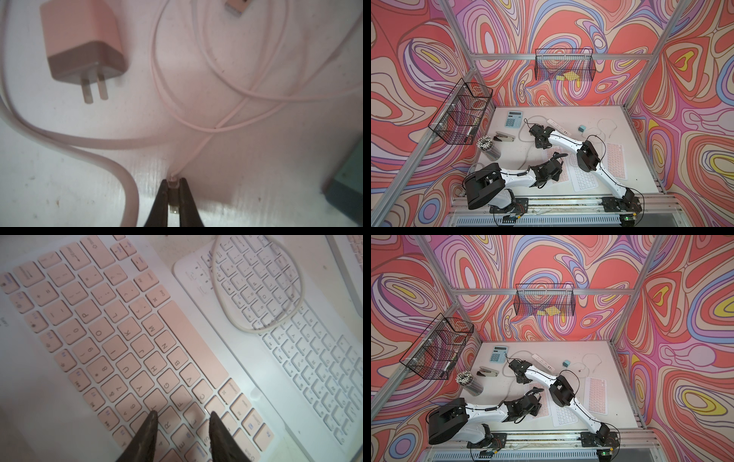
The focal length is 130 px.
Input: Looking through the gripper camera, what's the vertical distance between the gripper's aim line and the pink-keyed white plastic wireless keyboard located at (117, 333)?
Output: 2.0 inches up
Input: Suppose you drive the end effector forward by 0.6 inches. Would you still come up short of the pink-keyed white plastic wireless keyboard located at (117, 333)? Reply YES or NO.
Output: YES
